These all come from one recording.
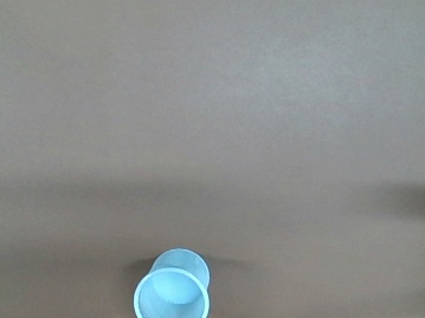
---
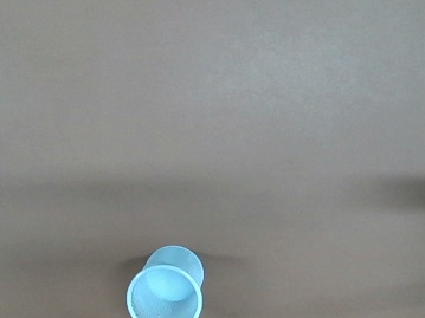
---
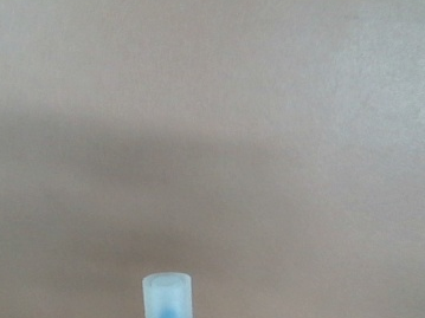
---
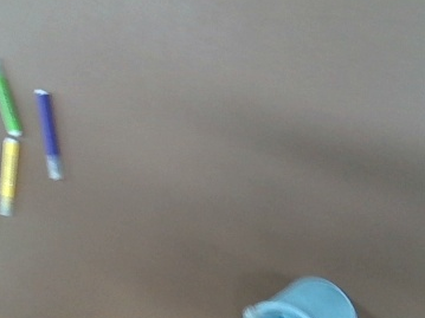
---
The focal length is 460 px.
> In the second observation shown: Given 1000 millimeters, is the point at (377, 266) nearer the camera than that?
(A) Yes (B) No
A
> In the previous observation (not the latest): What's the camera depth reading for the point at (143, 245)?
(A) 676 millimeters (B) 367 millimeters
B
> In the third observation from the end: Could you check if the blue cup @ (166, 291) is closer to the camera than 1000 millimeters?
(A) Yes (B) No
A
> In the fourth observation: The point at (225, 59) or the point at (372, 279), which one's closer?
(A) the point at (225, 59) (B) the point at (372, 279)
B
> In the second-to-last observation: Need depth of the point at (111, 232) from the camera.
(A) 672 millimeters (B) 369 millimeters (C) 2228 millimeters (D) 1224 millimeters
B
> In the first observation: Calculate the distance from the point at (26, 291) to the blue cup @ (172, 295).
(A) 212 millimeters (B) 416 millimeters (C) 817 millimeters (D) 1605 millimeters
A
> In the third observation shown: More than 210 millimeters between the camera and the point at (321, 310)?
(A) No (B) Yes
B
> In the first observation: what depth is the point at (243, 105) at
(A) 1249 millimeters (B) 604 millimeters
B
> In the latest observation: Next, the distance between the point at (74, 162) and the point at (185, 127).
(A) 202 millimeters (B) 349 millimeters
A
